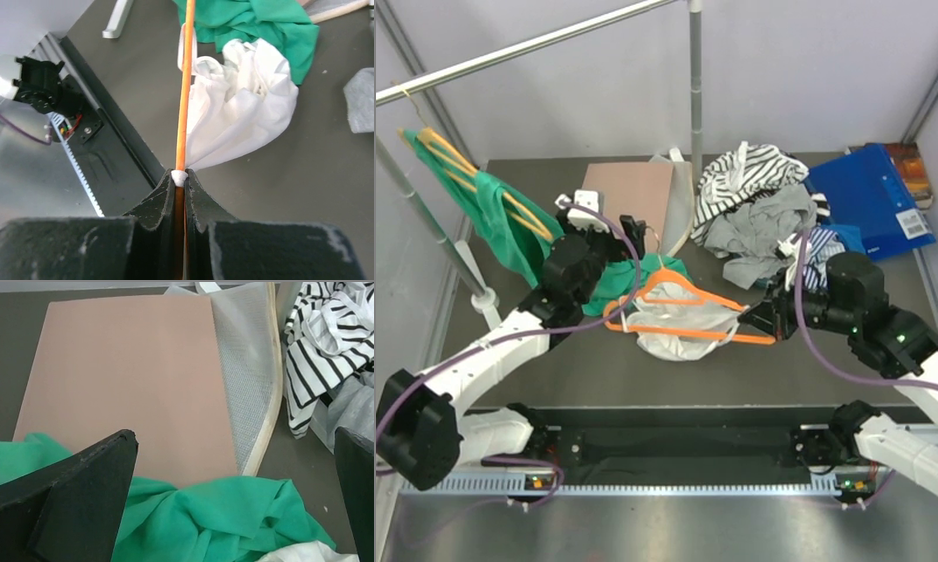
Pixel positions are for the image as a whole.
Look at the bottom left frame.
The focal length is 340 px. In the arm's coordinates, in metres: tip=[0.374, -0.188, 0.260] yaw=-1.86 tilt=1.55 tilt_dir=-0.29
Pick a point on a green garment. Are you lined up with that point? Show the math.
Green garment: pixel (183, 532)
Spot straight below the gripper: (198, 543)
Error right in the picture ~ -0.012 m
Error up in the picture ~ 0.007 m
Picture right, in the arm's axes = (cos(yaw), sin(yaw)) = (cos(-1.86), sin(-1.86)) = (-0.285, -0.958)
Picture up, in the arm's axes = (-sin(yaw), cos(yaw)) = (0.958, -0.285)
Move = error right * picture right + error up * picture up = -0.012 * (-0.285, -0.958) + 0.007 * (0.958, -0.285) = (0.010, 0.010) m
Target = tip + move = (0.374, -0.188) + (0.010, 0.010) = (0.384, -0.178) m
Length of the move = sqrt(0.010**2 + 0.010**2) = 0.014 m
Lined up (within 0.02 m)? 0.014 < 0.02, so yes
